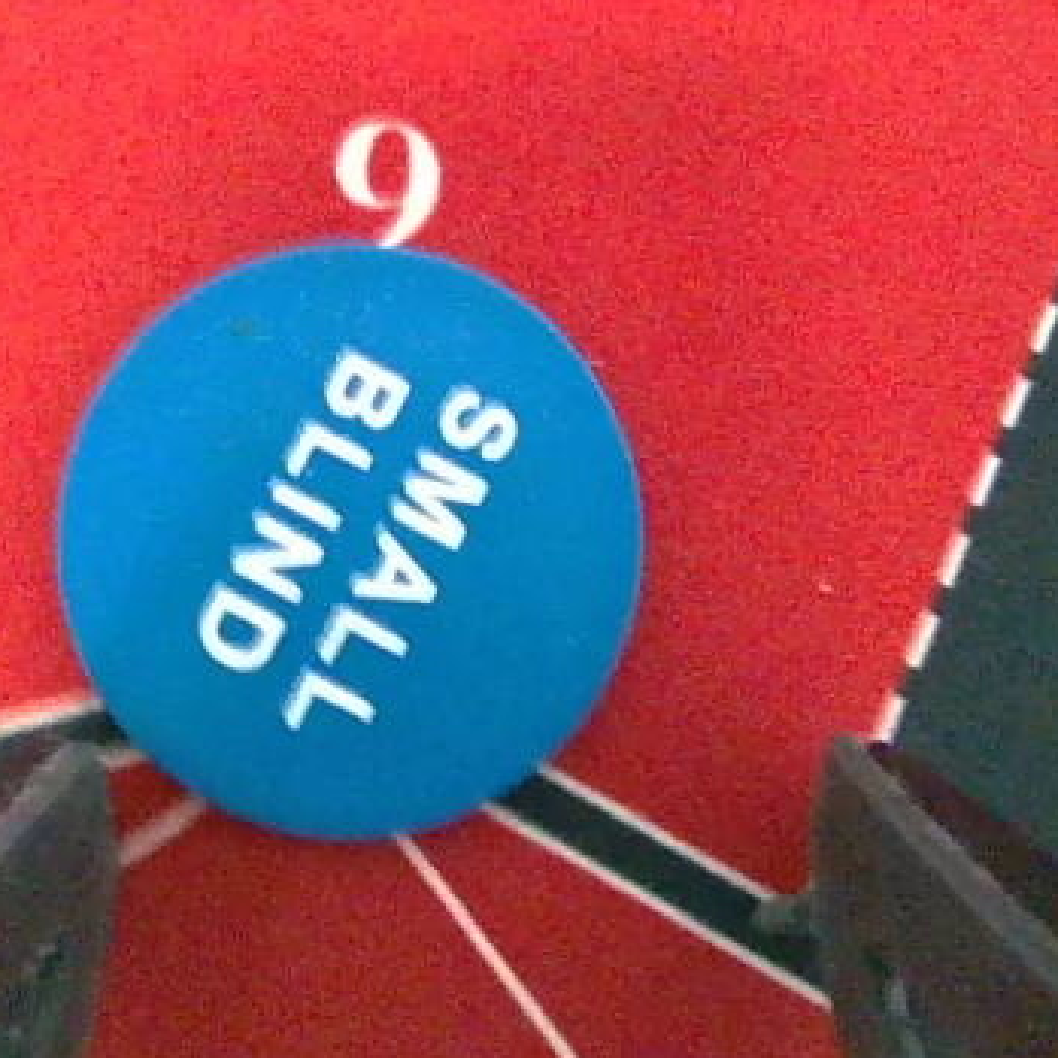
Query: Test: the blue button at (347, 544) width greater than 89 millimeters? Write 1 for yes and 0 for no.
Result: 0
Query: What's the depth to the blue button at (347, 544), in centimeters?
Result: It's 9.8 centimeters away.
